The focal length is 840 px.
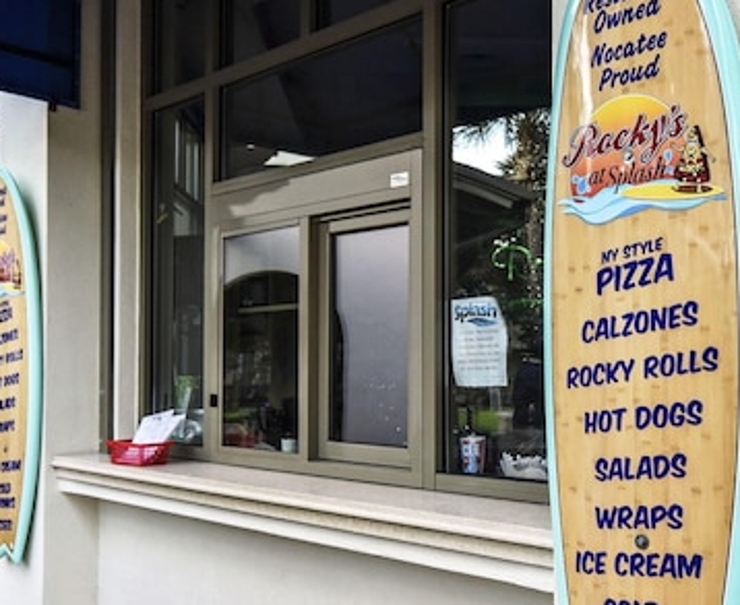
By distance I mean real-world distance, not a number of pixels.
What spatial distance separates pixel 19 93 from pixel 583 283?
3.28 metres

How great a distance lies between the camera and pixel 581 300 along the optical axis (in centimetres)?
224

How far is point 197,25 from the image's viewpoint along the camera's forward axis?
4.55 m

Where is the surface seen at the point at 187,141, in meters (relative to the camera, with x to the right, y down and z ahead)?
(-0.99, -0.87, 4.51)

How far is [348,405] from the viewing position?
3675 millimetres

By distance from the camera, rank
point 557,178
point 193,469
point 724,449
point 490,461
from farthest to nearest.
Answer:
point 193,469, point 490,461, point 557,178, point 724,449

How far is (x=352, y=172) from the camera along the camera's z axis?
11.9ft

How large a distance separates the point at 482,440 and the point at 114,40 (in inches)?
121

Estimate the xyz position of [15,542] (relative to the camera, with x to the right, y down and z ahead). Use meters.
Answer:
(-1.89, 1.28, 4.24)

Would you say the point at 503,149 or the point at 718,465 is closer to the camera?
the point at 718,465

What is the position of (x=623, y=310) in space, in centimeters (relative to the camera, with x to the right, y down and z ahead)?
(60, 2, 215)

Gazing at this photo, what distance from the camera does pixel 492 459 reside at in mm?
3140

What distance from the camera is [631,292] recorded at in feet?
7.00

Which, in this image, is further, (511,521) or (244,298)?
(244,298)

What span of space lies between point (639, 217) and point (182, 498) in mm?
2329

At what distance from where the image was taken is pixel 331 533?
299 cm

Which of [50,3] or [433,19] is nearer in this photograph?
[433,19]

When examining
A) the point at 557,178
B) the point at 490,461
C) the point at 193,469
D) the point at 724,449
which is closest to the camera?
the point at 724,449

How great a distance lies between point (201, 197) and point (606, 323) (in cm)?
272

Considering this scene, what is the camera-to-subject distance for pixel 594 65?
7.46ft

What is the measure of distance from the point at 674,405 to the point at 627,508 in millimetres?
281

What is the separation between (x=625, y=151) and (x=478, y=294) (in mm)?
1127

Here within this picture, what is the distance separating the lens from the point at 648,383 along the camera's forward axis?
2086 millimetres
